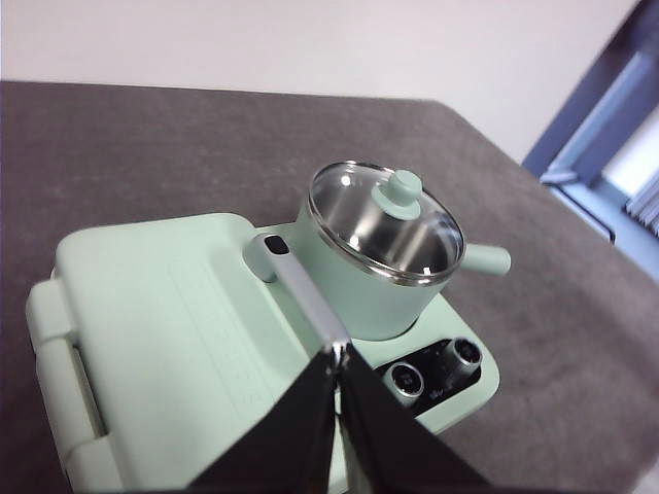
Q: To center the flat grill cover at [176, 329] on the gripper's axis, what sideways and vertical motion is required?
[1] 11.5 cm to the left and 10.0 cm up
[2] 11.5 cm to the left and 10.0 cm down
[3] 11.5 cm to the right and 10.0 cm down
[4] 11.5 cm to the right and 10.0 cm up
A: 2
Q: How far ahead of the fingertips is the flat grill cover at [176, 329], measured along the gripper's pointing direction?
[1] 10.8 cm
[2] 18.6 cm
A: 2
